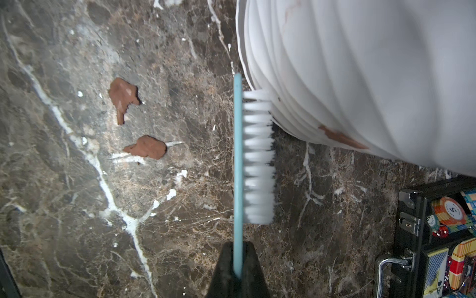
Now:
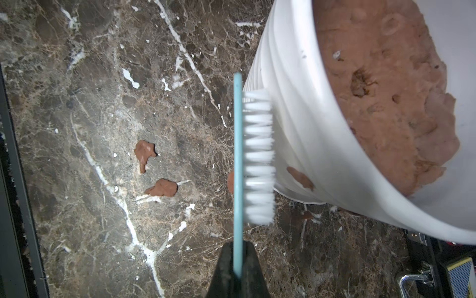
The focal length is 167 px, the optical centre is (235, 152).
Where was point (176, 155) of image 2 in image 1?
[167, 107]
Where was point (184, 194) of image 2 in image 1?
[175, 157]
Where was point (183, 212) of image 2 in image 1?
[173, 179]
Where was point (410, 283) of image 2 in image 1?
[387, 264]
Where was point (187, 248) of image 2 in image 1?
[175, 218]
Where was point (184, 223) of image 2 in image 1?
[173, 191]
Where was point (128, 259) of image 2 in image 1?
[103, 225]
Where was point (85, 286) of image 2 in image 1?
[51, 250]
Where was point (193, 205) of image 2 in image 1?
[185, 172]
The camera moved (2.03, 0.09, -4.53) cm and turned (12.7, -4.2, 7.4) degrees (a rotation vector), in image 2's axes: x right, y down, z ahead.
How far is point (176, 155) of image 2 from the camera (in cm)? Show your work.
Same point in image 1: (167, 107)
Lens distortion: small
Corrected for the turn = (167, 107) rotated by (-12.7, 4.2, -7.4) degrees = (180, 153)
Shift in x = 180 − 176 = 4 px, too small to triangulate
Depth by eye ≈ 22.6 cm
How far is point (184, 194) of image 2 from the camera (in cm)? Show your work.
Same point in image 1: (175, 157)
Lens distortion: small
Corrected for the turn = (175, 157) rotated by (-12.7, 4.2, -7.4) degrees = (190, 201)
Shift in y = 201 − 194 = 7 px, too small to triangulate
Depth by eye ≈ 22.3 cm
